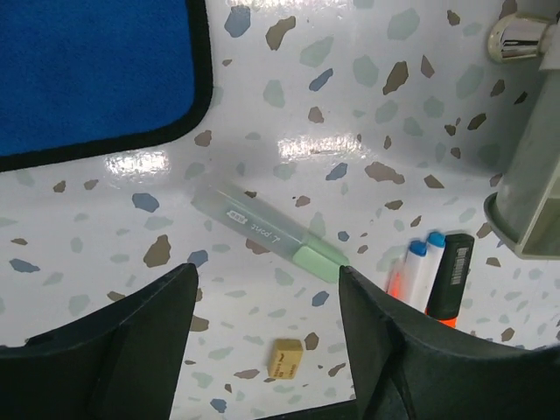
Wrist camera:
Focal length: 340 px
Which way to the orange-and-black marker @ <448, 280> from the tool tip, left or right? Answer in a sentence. In this image, the orange-and-black marker @ <448, 280> sits on the gripper's right.
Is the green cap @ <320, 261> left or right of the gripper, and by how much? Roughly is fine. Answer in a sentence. The left/right gap between the gripper fingers and the green cap @ <320, 261> measures 3cm to the right.
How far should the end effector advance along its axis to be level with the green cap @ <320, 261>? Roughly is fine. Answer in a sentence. The green cap @ <320, 261> lies ahead of the gripper tips, along the gripper axis, by 5cm.
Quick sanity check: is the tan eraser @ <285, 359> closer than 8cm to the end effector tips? No.
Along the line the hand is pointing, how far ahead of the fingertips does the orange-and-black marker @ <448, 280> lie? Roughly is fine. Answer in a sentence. The gripper's remaining advance to be level with the orange-and-black marker @ <448, 280> is 6cm.
